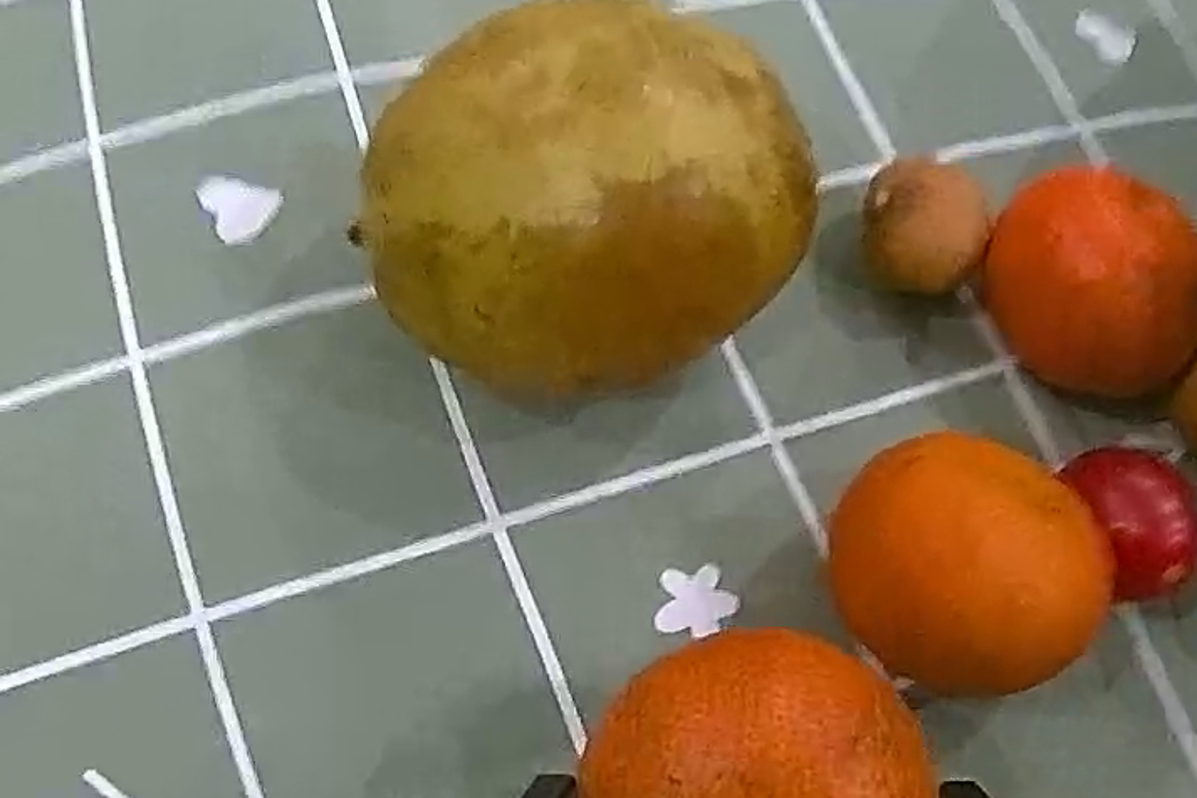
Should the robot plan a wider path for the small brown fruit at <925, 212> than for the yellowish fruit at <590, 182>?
no

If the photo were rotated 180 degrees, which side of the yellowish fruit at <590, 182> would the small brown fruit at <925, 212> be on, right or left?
left

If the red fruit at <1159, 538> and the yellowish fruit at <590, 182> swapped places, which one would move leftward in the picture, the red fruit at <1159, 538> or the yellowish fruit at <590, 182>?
the red fruit

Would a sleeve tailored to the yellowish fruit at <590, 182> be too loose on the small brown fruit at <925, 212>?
yes

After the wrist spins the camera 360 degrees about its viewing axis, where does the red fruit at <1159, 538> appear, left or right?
right

